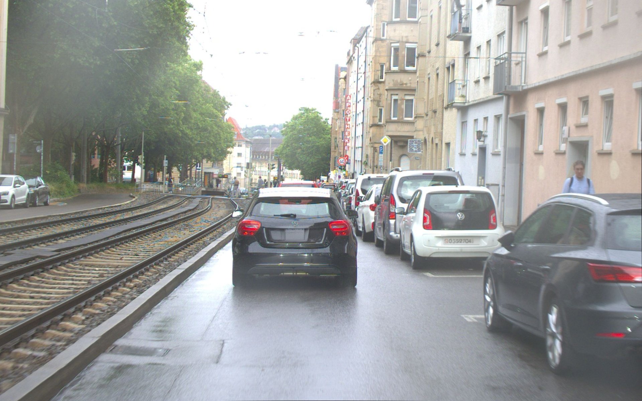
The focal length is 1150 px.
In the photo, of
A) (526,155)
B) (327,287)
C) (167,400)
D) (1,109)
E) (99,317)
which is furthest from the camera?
(1,109)

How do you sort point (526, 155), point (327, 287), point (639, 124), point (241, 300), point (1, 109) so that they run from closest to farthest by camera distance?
point (241, 300) < point (327, 287) < point (639, 124) < point (526, 155) < point (1, 109)

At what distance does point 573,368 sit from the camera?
29.5 ft

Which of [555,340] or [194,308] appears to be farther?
[194,308]

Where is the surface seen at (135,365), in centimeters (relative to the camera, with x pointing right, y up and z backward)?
(-155, -141, -966)

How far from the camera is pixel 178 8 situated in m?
70.0

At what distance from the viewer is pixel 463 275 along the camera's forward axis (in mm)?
19264

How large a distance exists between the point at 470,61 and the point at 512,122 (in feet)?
32.6

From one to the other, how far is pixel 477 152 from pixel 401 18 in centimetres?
3493

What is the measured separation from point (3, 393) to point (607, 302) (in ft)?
14.3

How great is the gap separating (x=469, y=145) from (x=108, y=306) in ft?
115

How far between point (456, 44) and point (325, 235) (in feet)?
127

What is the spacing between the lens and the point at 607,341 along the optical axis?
832cm

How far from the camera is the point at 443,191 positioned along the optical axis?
19.9 m

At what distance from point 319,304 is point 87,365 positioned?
5.31 m

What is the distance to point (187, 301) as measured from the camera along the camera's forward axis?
1413 centimetres

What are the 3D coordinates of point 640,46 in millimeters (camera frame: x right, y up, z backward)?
(6498, 3004, -23174)

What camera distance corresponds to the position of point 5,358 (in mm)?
9686

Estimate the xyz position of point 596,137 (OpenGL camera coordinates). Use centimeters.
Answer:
(634, 134, -2621)

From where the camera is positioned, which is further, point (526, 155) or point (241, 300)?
point (526, 155)

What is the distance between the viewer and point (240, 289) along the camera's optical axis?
50.9ft

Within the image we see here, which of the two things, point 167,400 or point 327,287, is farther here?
point 327,287

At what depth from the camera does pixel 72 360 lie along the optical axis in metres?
8.72
